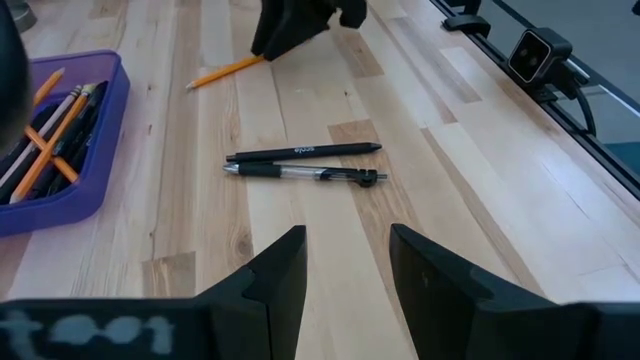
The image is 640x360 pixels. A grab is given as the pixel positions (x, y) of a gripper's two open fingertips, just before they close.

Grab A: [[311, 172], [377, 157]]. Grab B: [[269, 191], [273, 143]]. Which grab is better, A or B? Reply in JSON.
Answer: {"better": "B", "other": "slips"}

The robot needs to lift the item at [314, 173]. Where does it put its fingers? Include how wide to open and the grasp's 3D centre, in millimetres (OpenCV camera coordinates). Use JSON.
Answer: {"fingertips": [[312, 194], [329, 136]], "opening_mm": 74, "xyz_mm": [0, -19, 300]}

